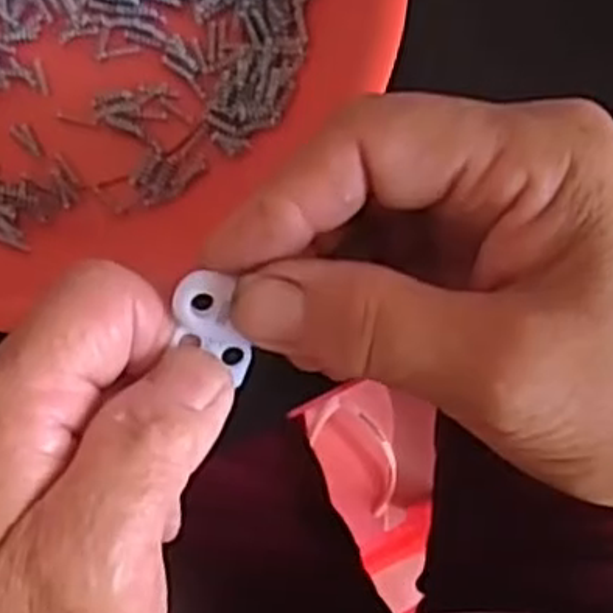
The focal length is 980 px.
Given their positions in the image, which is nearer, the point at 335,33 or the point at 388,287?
the point at 388,287

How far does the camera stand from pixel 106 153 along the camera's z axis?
11.52 inches

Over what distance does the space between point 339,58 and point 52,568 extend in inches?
6.41

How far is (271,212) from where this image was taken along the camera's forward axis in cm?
20.3

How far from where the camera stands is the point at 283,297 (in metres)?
0.206

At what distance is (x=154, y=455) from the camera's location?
0.633ft

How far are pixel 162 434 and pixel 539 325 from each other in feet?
0.252

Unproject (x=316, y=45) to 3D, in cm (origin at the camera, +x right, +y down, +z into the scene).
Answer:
(0.3, -7.2, 28.7)

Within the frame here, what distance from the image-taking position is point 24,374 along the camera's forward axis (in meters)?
0.194

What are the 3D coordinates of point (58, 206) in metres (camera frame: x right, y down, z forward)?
(-0.072, -0.028, 0.290)

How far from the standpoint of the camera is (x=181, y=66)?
0.971 feet

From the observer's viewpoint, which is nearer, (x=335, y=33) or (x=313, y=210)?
(x=313, y=210)

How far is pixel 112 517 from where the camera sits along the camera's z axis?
183mm

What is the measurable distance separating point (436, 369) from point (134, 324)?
0.214 feet

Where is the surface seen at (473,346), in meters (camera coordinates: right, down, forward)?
(0.032, 0.008, 0.189)

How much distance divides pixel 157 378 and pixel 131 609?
1.98 inches

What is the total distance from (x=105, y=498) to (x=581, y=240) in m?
0.103

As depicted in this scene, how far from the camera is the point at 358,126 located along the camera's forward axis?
197 mm

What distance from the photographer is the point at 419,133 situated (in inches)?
7.66
